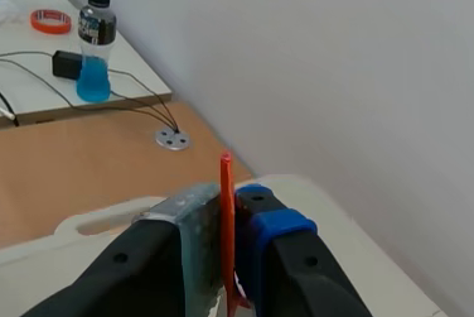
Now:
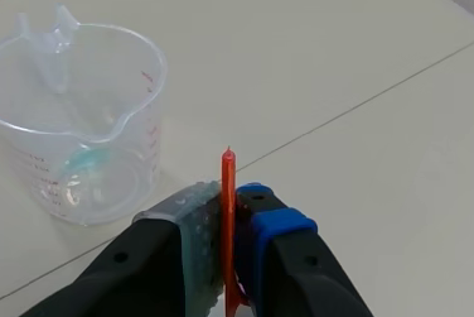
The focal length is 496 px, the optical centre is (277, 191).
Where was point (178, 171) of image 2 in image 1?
out of view
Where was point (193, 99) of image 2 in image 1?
out of view
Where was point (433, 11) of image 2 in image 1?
[391, 287]
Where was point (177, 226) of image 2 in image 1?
on the gripper
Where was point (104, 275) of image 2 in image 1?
on the gripper
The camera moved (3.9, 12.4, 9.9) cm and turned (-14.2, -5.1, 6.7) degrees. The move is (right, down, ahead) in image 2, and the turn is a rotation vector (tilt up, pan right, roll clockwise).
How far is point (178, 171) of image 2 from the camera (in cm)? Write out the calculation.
In image 1: out of view, so can't triangulate
Depth ~ 33.1 cm
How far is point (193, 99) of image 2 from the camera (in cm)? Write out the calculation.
In image 1: out of view, so can't triangulate
Depth ~ 37.0 cm
